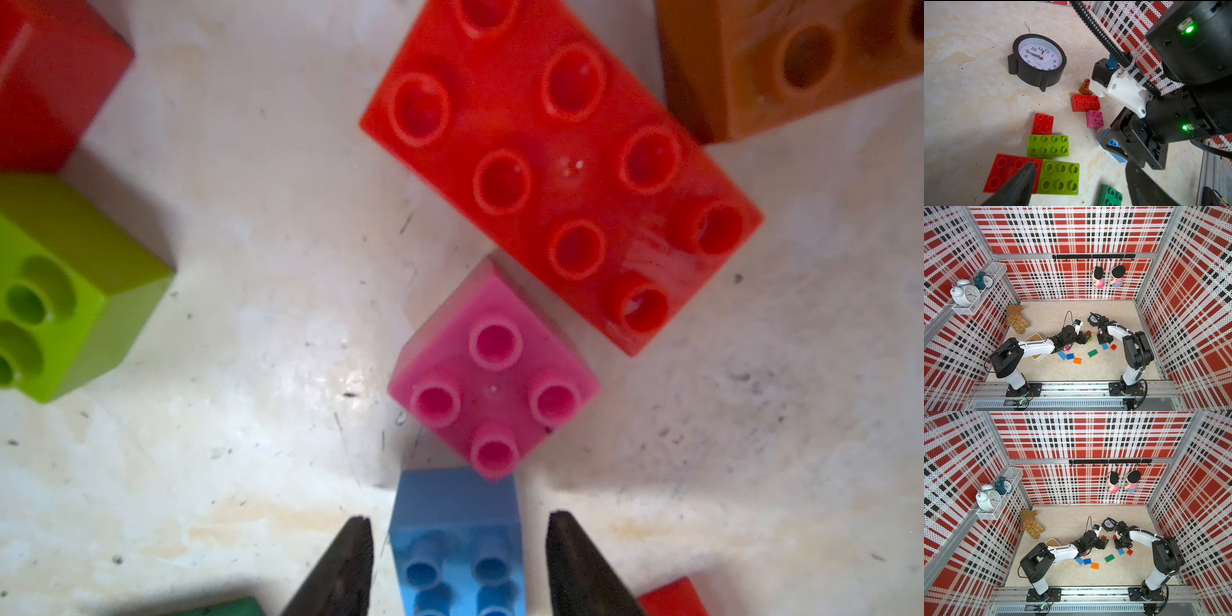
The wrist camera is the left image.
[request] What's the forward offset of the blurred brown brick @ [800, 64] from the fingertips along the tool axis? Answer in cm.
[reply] 0.6 centimeters.
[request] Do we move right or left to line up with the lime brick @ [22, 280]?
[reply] Left.
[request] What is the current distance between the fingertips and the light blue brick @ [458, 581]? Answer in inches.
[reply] 0.3 inches.
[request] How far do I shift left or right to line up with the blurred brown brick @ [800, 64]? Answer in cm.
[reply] 5.2 centimeters to the right.
